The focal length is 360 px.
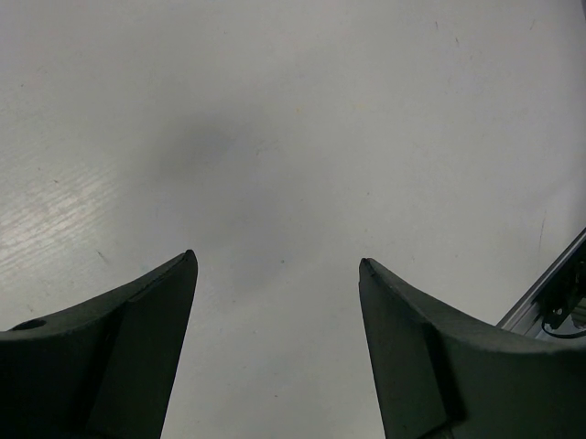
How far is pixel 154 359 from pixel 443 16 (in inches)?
19.07

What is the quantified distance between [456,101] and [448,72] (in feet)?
0.118

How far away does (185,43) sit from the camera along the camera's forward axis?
0.308 m

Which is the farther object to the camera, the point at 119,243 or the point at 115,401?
the point at 119,243

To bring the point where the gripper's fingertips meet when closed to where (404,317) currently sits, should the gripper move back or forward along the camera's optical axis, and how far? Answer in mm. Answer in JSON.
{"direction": "back", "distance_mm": 59}

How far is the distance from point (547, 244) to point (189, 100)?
21.81 inches

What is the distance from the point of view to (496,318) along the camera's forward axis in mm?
510

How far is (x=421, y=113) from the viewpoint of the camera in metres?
0.423

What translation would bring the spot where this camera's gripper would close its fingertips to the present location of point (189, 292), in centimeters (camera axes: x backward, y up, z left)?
(0.9, -1.0, 3.4)

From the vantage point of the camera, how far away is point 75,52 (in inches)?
10.86

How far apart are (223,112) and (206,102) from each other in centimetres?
1.7

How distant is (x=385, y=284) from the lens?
0.363 ft

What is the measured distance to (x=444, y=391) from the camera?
0.218 ft

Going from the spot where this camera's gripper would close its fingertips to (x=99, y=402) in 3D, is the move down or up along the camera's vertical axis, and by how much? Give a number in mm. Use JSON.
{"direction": "down", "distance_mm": 21}

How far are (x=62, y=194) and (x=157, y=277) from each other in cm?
22.0

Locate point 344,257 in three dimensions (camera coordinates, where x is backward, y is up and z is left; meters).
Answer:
(-0.394, -0.039, -0.058)

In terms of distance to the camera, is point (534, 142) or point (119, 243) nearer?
point (119, 243)

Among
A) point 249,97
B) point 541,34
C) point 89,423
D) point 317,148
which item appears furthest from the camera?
point 541,34

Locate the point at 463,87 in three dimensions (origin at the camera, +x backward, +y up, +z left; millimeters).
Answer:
(-448, 170, -217)

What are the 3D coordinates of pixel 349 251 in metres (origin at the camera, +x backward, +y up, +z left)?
(-0.397, -0.033, -0.064)

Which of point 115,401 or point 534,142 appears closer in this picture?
point 115,401

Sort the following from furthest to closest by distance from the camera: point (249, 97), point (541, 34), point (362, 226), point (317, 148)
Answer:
point (541, 34)
point (362, 226)
point (317, 148)
point (249, 97)

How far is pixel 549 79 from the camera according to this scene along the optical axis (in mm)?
515

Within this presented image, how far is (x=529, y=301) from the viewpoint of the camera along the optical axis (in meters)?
0.535

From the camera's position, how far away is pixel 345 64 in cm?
37.5

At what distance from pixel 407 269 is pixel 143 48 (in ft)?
1.182

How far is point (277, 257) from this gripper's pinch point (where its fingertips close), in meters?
0.213
